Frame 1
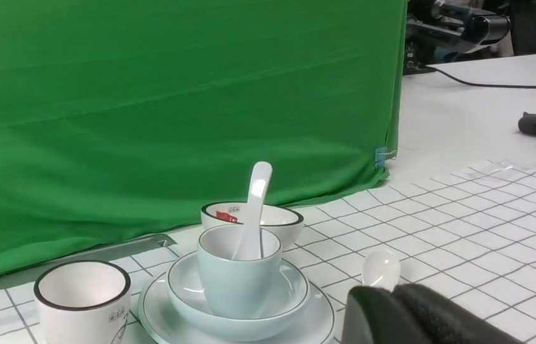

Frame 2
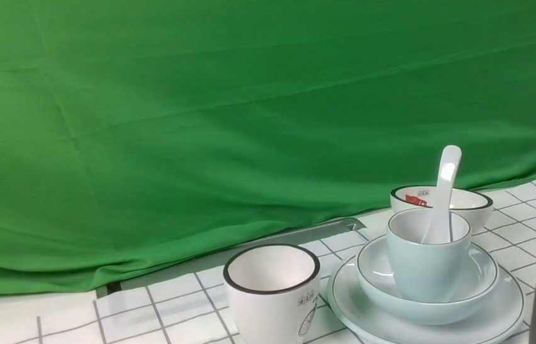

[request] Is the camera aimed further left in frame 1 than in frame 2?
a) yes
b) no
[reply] b
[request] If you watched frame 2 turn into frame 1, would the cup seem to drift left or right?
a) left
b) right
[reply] a
